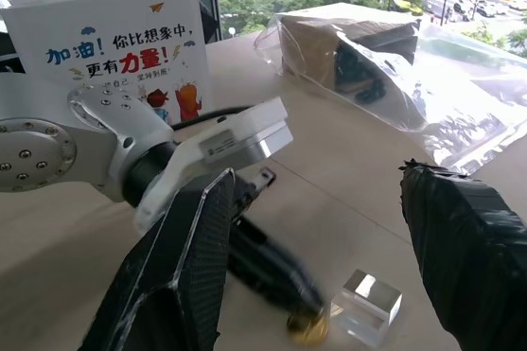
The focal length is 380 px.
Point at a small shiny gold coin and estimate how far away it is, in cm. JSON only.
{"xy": [308, 330], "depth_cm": 20.3}
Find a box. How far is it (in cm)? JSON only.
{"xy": [128, 34], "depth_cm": 33.4}
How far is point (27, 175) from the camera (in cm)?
19.9
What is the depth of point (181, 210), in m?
0.075
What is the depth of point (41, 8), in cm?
29.2
